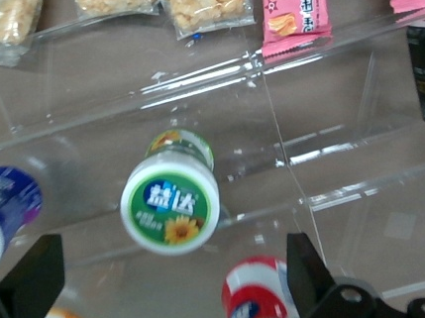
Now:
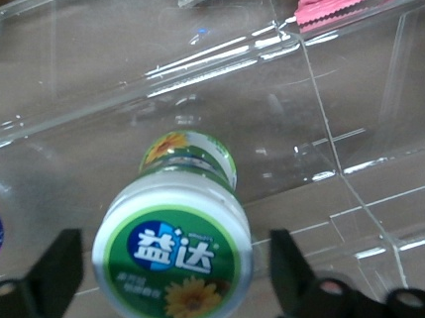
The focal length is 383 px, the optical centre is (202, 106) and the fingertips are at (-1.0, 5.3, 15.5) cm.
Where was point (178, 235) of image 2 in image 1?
[174, 188]
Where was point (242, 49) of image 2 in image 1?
[222, 72]
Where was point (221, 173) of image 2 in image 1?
[202, 157]
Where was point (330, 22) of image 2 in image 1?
[286, 56]
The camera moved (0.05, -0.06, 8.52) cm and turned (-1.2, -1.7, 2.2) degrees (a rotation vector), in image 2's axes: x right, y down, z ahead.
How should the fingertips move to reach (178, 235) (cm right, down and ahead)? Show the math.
Same point in image 1: (174, 188)
Lens distortion: small
Without the rotation = (174, 188) rotated by (1.2, 1.7, -2.2) degrees = (188, 180)
Shift in y = 180 - 235 = -55 px
Pixels from centre = 180 - 106 = 74 px
Depth = (focal length · move down - pixels from centre · move ahead) / shift = (383 · (-0.06) - 74 · 8.52) / (-55) = (-22.98 - 630.48) / (-55) = -653.46 / (-55) = 11.9 cm
Right of the camera = (x - centre x) · depth / focal length = (178 - 202) · 11.9 / 383 = -0.7 cm
Down from the camera = (y - centre y) · depth / focal length = (235 - 106) · 11.9 / 383 = 4.0 cm
Offset = (right, down, depth) - fingertips = (-0.7, 4.0, 11.9) - (-1.0, 5.3, 15.5) = (0.3, -1.3, -3.6) cm
Is that point where the fingertips would close? maybe
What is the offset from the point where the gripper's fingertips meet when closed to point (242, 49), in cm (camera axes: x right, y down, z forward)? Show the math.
Same point in image 1: (222, 72)
Lens distortion: small, but there's too little parallax to triangulate reliably
Depth by eye ≈ 27.7 cm
Right of the camera = (x - centre x) · depth / focal length = (242 - 202) · 27.7 / 383 = 2.9 cm
Down from the camera = (y - centre y) · depth / focal length = (49 - 106) · 27.7 / 383 = -4.1 cm
Offset = (right, down, depth) - fingertips = (2.9, -4.1, 27.7) - (-1.0, 5.3, 15.5) = (3.9, -9.4, 12.2) cm
Is that point where the fingertips would close? no
